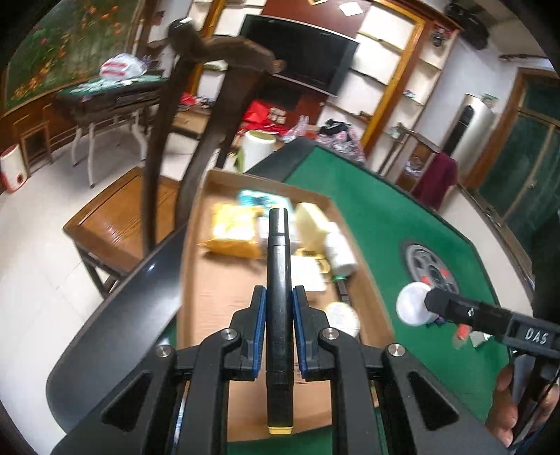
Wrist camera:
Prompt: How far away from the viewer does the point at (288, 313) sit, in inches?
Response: 4 in

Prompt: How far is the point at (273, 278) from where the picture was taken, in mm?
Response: 123 mm

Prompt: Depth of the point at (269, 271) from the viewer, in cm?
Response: 13 cm

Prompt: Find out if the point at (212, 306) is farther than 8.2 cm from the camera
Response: yes

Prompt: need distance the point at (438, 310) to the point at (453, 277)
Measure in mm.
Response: 475 mm

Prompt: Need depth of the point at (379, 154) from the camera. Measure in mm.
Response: 2057 mm

